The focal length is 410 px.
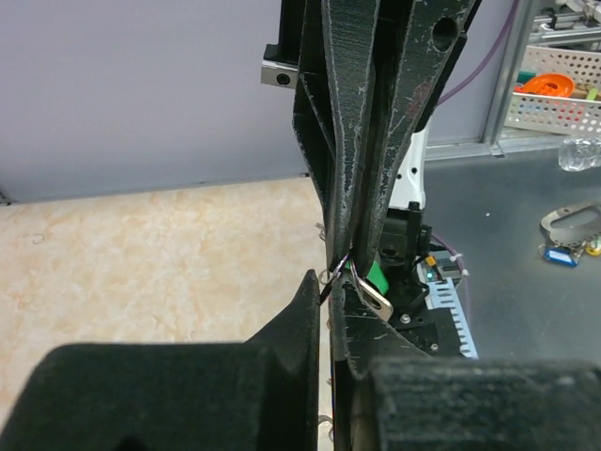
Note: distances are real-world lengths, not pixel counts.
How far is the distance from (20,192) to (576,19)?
148.2 centimetres

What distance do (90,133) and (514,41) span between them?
0.77 m

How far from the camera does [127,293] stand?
25.35 inches

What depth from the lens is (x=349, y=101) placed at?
0.12 m

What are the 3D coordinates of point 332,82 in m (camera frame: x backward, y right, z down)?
(-0.122, 0.010, -0.043)

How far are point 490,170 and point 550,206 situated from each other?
12.5cm

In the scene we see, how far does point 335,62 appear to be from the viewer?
11.9cm

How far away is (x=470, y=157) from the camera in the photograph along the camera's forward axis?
2.519 ft

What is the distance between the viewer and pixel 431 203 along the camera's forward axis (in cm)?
69.7

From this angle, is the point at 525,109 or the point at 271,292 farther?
the point at 525,109

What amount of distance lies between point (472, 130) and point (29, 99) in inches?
32.04

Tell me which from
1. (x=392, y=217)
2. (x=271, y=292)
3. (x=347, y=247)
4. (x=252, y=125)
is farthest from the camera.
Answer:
(x=252, y=125)

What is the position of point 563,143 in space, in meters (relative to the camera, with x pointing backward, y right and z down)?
(-0.709, 0.486, -0.152)

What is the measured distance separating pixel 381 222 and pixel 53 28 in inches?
28.38

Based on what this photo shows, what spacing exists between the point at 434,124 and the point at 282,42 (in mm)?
672

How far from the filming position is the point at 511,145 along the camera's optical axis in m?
0.78

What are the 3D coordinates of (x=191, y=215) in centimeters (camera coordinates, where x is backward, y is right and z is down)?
(-74.6, -19.5, -1.8)

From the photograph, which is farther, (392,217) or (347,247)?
(392,217)

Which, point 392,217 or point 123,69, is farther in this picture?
point 123,69

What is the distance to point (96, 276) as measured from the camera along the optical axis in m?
0.67

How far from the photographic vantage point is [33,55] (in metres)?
0.68

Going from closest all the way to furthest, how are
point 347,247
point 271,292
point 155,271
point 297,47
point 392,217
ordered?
point 347,247, point 297,47, point 392,217, point 271,292, point 155,271

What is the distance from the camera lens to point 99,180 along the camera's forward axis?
0.86m
